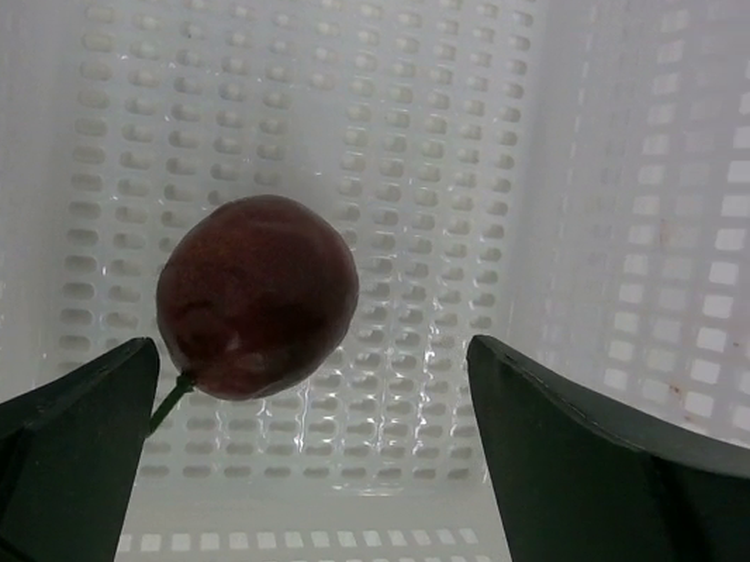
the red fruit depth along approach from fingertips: 1.3 cm
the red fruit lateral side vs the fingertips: left
